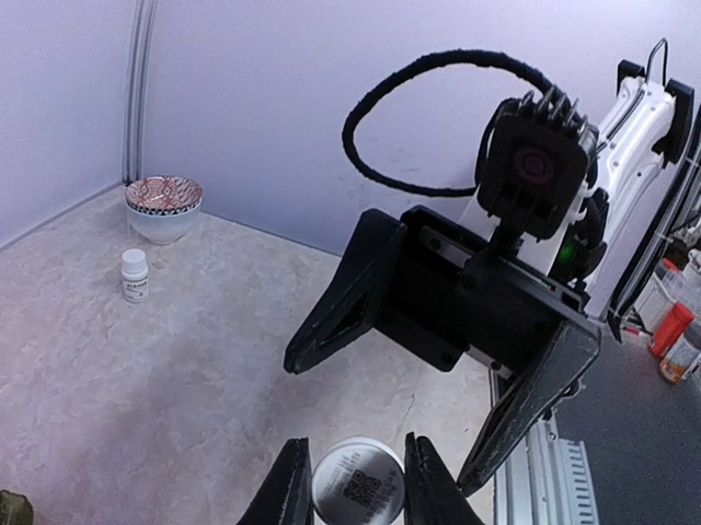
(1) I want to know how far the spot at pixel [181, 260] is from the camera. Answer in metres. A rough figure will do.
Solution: 0.51m
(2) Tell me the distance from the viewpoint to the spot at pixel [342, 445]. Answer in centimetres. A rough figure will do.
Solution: 9cm
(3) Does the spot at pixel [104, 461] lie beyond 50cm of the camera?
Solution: nope
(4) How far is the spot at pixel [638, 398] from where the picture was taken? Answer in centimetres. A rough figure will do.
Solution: 46cm
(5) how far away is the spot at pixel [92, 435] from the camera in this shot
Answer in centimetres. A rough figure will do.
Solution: 26cm
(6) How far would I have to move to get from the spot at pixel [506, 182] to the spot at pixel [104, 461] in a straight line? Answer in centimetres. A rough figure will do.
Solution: 35cm
